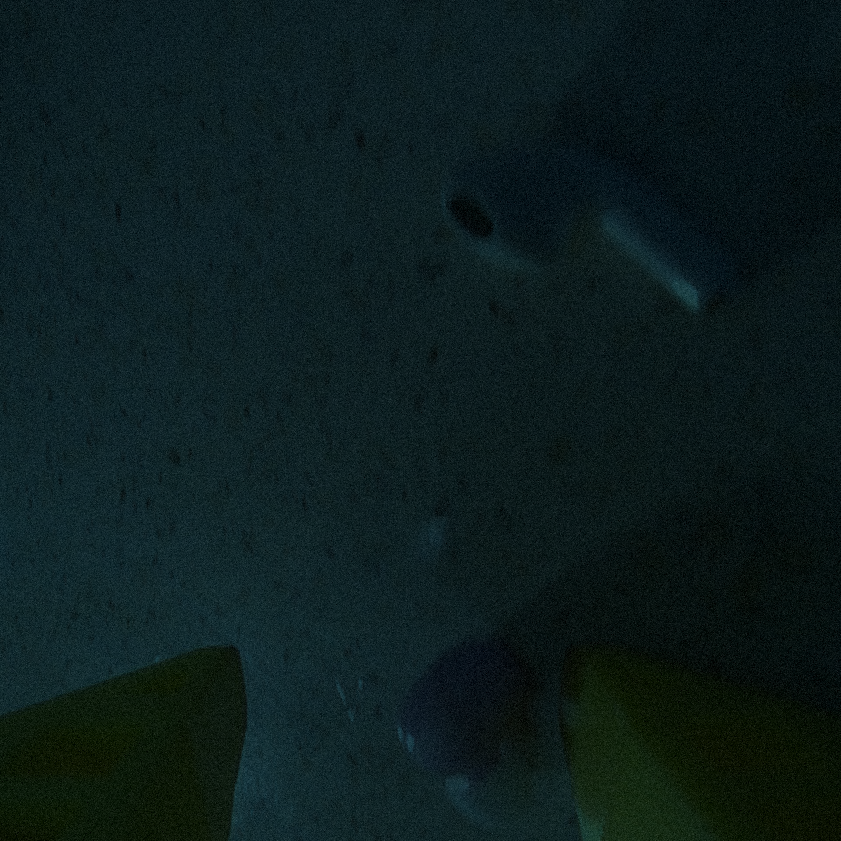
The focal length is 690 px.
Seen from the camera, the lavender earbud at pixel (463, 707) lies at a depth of 10 centimetres.
